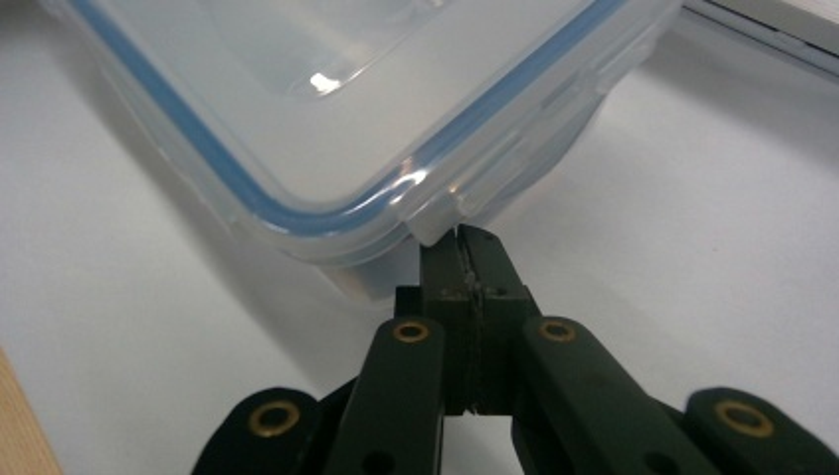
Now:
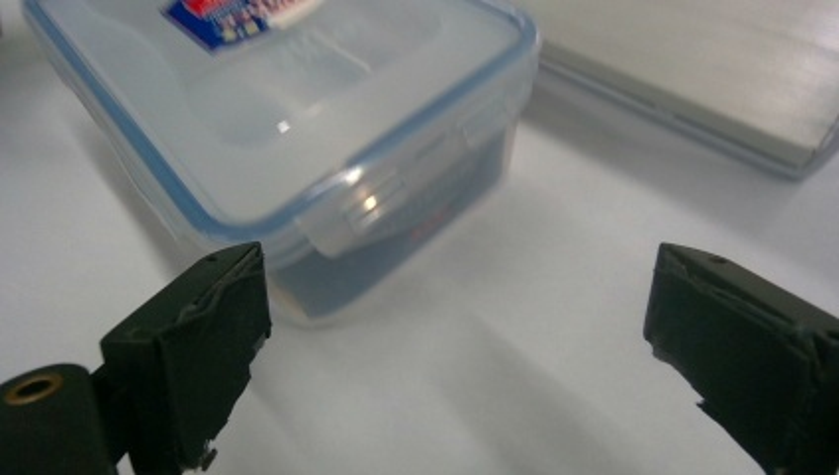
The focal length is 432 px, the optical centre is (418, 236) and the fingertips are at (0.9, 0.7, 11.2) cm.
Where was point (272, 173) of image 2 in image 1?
[341, 137]
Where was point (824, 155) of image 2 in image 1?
out of view
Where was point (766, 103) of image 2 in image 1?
out of view
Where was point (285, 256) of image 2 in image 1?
[373, 248]
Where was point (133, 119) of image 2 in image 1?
[148, 62]
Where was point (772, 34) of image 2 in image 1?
out of view
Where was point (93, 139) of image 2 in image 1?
[87, 74]
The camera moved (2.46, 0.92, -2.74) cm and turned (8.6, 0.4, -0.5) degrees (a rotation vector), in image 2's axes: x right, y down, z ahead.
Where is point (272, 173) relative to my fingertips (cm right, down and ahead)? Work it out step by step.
Same point in image 1: (341, 137)
Lens distortion: small
Corrected for the turn = (341, 137) rotated by (-8.6, -0.4, 0.5) degrees = (340, 203)
Shift in x = 340 - 272 = 68 px
Pixels from centre = 340 - 418 = -78 px
Depth = (focal length × move right - pixels from centre × move ahead) / shift = (432 × 2.46 - (-78) × (-2.74)) / 68 = (1062.72 - 213.72) / 68 = 849 / 68 = 12.5 cm
Right of the camera = (x - centre x) × depth / focal length = (272 - 418) × 12.5 / 432 = -4.2 cm
Down from the camera = (y - centre y) × depth / focal length = (173 - 236) × 12.5 / 432 = -1.8 cm
From the fingertips = (right, down, depth) - fingertips = (-4.2, -1.8, 12.5) - (0.9, 0.7, 11.2) = (-5.1, -2.5, 1.3) cm
Between the fingers? no
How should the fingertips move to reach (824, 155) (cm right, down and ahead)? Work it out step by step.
Same point in image 1: out of view, so can't triangulate
Depth by eye ≈ 16.6 cm
Right of the camera = (x - centre x) × depth / focal length = (824 - 418) × 16.6 / 432 = 15.6 cm
Down from the camera = (y - centre y) × depth / focal length = (155 - 236) × 16.6 / 432 = -3.1 cm
From the fingertips = (right, down, depth) - fingertips = (15.6, -3.1, 16.6) - (0.9, 0.7, 11.2) = (14.7, -3.8, 5.4) cm
Between the fingers? no
